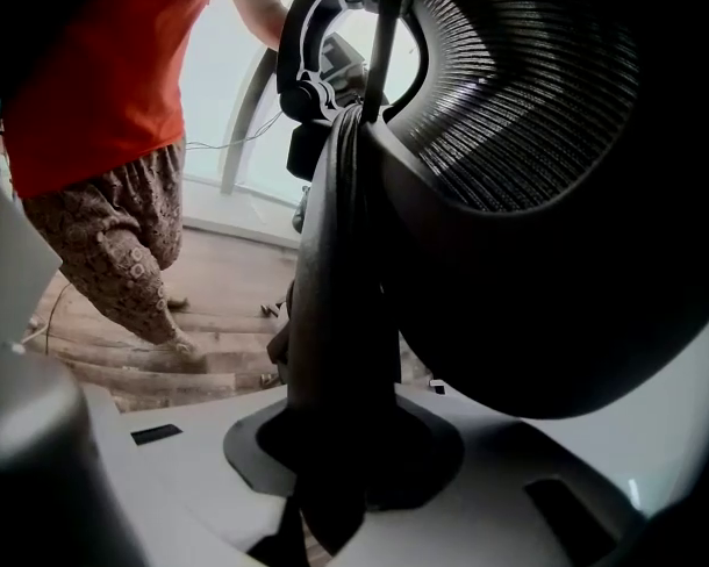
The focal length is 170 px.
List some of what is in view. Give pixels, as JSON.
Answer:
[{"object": "mesh", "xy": [511, 116]}]

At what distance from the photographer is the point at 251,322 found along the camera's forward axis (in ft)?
2.858

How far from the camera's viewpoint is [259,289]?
0.979 m

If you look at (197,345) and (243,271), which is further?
(243,271)

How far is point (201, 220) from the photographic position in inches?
32.71

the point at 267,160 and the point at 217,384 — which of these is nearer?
the point at 217,384

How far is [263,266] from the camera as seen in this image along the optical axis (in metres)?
1.052

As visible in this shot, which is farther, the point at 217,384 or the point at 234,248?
the point at 234,248

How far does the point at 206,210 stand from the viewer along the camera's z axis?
2.844ft

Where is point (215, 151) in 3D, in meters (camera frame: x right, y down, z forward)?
(-0.971, -0.940, 0.861)

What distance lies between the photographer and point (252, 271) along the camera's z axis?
0.992 m

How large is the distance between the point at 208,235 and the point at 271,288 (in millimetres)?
526

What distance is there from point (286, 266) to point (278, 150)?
2.639 feet

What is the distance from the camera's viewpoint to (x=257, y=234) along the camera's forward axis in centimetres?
104.9

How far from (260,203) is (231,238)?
0.353 m

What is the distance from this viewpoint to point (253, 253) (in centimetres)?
104.2

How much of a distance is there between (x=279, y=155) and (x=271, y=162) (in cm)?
7.7

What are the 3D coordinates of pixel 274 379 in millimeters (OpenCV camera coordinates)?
(-423, 514, 818)
